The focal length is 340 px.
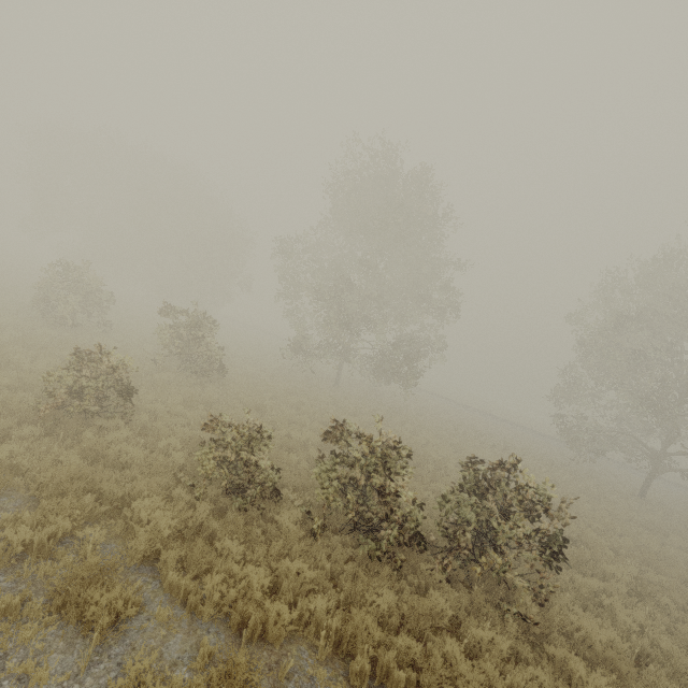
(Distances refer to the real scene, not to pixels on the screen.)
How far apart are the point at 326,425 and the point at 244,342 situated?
848 inches

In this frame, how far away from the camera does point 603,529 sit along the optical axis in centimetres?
1437

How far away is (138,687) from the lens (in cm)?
365

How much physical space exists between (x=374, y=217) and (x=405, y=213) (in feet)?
8.51

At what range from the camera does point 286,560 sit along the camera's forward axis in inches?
237

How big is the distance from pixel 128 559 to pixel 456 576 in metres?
6.89

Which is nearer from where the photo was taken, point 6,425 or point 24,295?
point 6,425

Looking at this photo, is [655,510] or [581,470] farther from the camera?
[581,470]

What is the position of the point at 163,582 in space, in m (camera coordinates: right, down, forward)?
(-2.80, 3.70, 5.35)

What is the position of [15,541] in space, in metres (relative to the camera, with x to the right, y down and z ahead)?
(-4.49, 2.70, 4.71)

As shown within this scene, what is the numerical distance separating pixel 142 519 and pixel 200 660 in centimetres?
284

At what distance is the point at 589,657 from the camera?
22.5ft

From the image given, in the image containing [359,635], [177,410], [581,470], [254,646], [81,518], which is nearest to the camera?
[254,646]

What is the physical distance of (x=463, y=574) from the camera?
25.5ft

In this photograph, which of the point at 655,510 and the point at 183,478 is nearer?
the point at 183,478

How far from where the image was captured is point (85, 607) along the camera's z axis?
429cm

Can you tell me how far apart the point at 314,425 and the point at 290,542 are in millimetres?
7590

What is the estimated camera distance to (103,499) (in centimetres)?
659

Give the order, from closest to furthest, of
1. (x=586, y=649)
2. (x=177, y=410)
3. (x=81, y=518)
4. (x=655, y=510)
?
(x=81, y=518) → (x=586, y=649) → (x=177, y=410) → (x=655, y=510)

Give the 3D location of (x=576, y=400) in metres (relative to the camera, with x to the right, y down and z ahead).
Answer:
(18.26, 4.43, 26.98)
